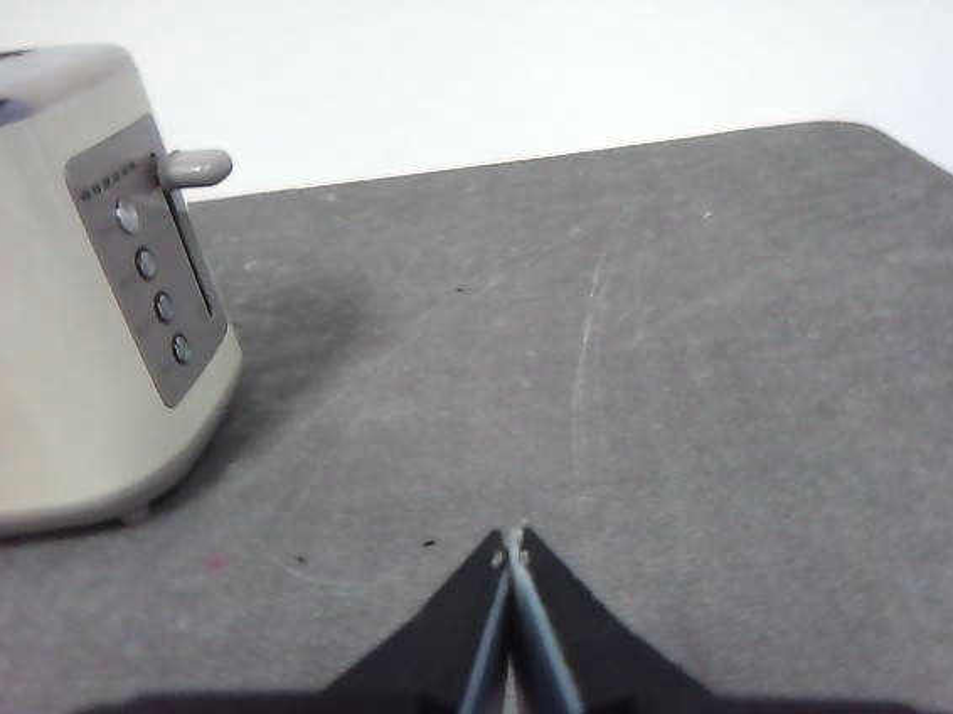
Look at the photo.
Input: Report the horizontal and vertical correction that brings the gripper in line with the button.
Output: Left by 15.9 cm and up by 2.9 cm
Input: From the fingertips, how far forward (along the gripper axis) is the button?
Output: About 21.8 cm
